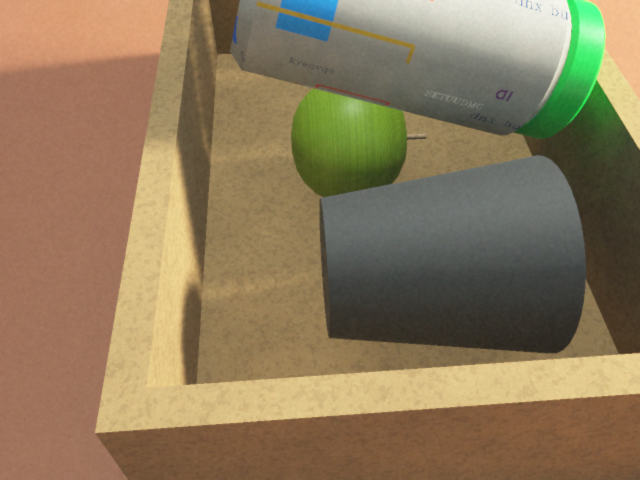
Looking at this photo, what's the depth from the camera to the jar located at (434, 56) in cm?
23.1 centimetres
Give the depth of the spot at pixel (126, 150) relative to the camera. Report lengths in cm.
34.9 centimetres
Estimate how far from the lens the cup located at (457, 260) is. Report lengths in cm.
20.9 centimetres
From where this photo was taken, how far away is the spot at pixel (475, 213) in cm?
21.3 centimetres
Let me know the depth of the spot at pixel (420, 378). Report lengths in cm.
17.2 centimetres
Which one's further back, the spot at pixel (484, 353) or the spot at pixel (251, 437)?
The spot at pixel (484, 353)
